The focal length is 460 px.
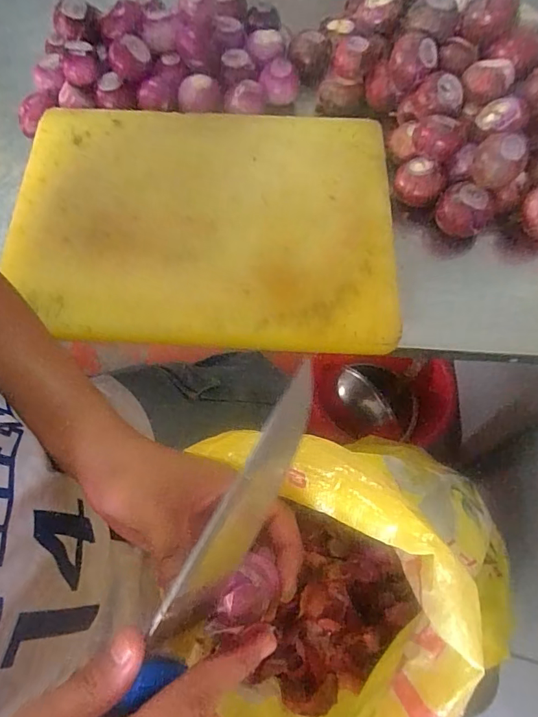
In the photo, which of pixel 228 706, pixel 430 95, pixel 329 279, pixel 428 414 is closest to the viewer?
pixel 228 706

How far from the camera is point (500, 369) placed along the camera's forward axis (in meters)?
0.908

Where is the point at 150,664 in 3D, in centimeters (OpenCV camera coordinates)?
(-6.3, 16.1, 22.0)

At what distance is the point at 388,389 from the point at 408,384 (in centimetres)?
4.1

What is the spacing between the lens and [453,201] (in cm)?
52.0

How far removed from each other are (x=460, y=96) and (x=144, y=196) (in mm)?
353

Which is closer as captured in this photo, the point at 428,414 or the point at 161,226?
the point at 161,226

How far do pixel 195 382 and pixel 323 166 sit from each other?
0.926ft

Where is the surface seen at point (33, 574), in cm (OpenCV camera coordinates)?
(-15.5, 14.1, 27.1)

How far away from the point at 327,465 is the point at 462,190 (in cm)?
36.0

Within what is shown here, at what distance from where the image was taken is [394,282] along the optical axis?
466mm

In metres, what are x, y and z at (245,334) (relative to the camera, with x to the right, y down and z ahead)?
(-0.025, -0.020, 0.444)

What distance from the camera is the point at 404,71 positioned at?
1.843 ft

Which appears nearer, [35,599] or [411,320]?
[35,599]

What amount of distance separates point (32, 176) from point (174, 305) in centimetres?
23.8

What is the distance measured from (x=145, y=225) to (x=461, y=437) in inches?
31.12

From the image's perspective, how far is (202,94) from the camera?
22.11 inches

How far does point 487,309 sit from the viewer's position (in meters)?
0.498

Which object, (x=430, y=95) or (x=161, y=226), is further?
(x=430, y=95)

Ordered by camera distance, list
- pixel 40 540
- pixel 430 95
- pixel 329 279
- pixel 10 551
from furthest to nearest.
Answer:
1. pixel 430 95
2. pixel 329 279
3. pixel 40 540
4. pixel 10 551

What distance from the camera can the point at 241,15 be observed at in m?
0.619

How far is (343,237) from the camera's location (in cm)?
49.5

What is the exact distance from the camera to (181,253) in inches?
18.86
